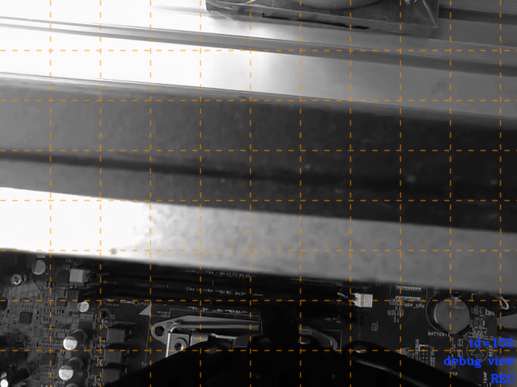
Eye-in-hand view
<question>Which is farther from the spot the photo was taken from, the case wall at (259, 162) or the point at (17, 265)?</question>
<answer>It's the point at (17, 265).</answer>
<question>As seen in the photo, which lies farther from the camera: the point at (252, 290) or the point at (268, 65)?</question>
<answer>I'd go with the point at (268, 65).</answer>
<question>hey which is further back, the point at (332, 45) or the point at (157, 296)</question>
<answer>The point at (332, 45) is further.</answer>
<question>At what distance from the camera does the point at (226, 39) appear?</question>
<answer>Looks like 222 millimetres.</answer>
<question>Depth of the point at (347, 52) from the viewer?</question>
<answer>Estimated at 222 millimetres.</answer>
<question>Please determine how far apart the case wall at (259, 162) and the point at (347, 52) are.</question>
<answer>About 220 millimetres, straight-line.</answer>
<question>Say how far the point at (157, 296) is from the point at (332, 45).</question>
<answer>The distance is about 199 millimetres.</answer>
